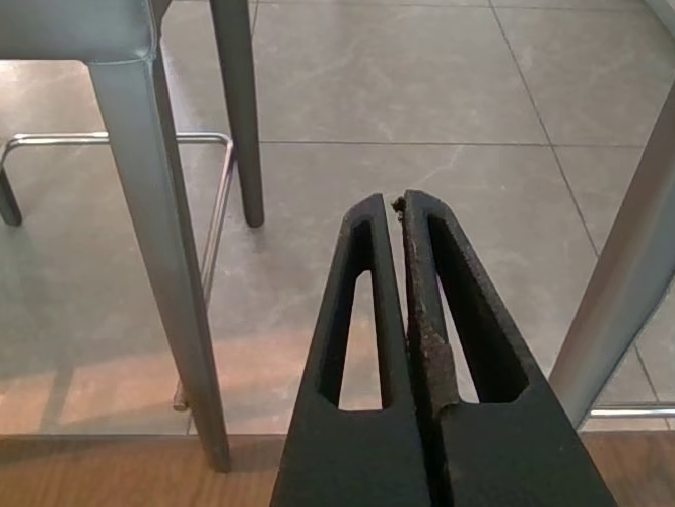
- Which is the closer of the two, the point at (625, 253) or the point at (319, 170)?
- the point at (625, 253)
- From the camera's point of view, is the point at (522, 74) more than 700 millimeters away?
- yes
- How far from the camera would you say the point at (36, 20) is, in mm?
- 393 millimeters
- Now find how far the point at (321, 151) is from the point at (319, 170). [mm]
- 58 millimeters
